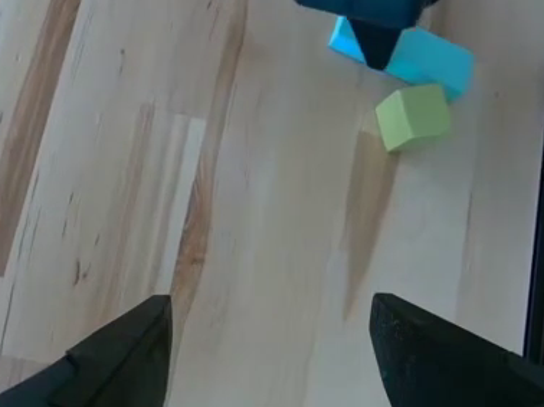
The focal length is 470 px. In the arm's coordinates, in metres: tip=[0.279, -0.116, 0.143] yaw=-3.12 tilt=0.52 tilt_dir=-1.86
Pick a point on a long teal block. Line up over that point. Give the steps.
Long teal block: pixel (431, 61)
Where the gripper would land: (205, 312)
Offset right in the image ≈ 0.142 m
Offset up in the image ≈ 0.158 m
Image right, in the arm's axes = (cos(yaw), sin(yaw)) = (cos(-3.12), sin(-3.12)) = (-1.000, -0.022)
Image up, in the arm's axes = (-sin(yaw), cos(yaw)) = (0.022, -1.000)
Move = offset right × image right + offset up × image up = 0.142 × (-1.000, -0.022) + 0.158 × (0.022, -1.000) = (-0.139, -0.161) m
Target = tip + move = (0.279, -0.116) + (-0.139, -0.161) = (0.140, -0.277) m
Length of the move = √((-0.139)² + (-0.161)²) = 0.213 m
Lined up before moving (within 0.02 m)? 0.213 ≥ 0.02, so no
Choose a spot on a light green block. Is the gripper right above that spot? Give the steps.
Light green block: pixel (412, 112)
Where the gripper would land: (205, 312)
Offset right in the image ≈ 0.117 m
Offset up in the image ≈ 0.114 m
Image right, in the arm's axes = (cos(yaw), sin(yaw)) = (cos(-3.12), sin(-3.12)) = (-1.000, -0.022)
Image up, in the arm's axes = (-sin(yaw), cos(yaw)) = (0.022, -1.000)
Move = offset right × image right + offset up × image up = 0.117 × (-1.000, -0.022) + 0.114 × (0.022, -1.000) = (-0.114, -0.117) m
Target = tip + move = (0.279, -0.116) + (-0.114, -0.117) = (0.165, -0.233) m
Length of the move = √((-0.114)² + (-0.117)²) = 0.163 m
Lined up (within 0.02 m)? 0.163 ≥ 0.02, so no
